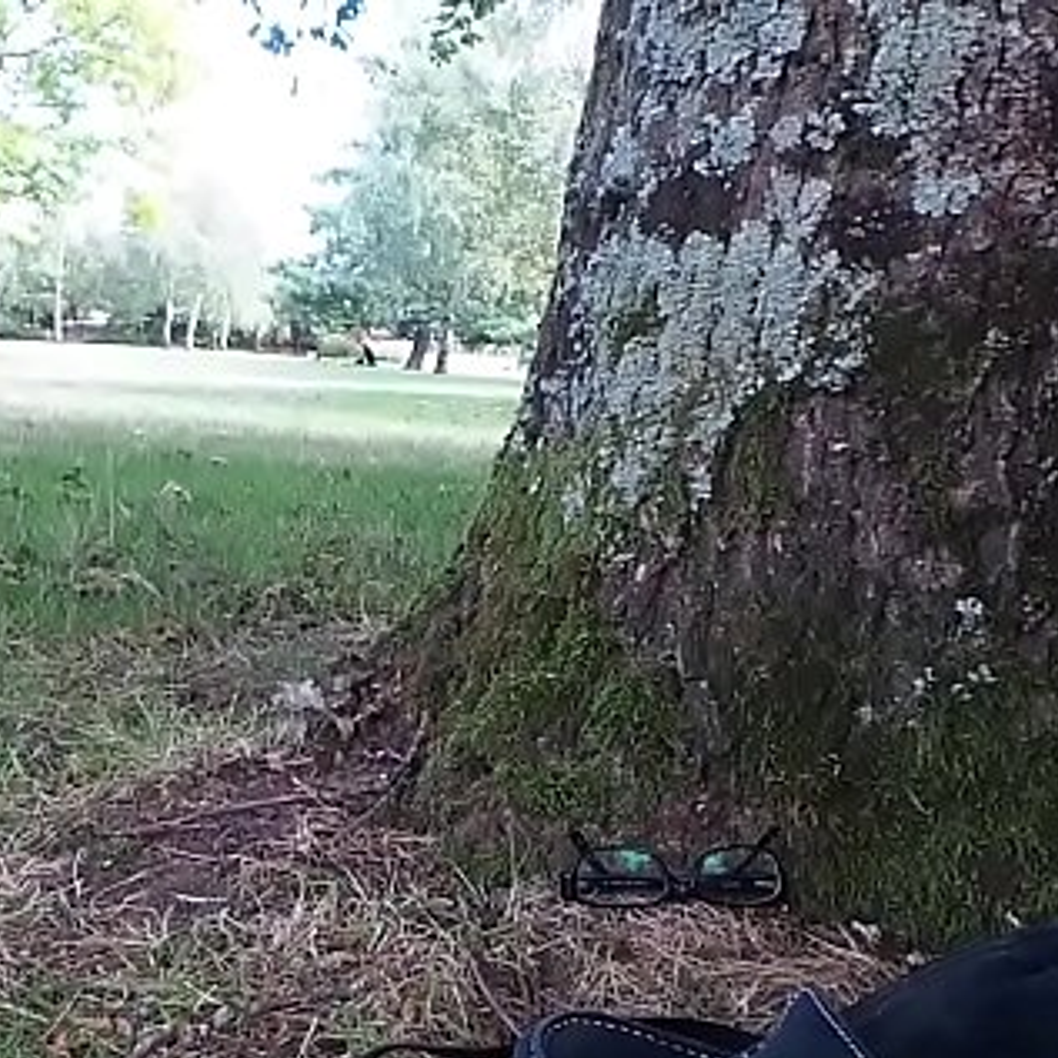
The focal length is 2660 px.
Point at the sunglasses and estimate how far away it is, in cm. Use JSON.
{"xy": [675, 886], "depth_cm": 158.3}
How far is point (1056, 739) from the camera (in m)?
1.553
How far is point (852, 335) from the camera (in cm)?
157.9
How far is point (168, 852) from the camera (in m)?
1.686
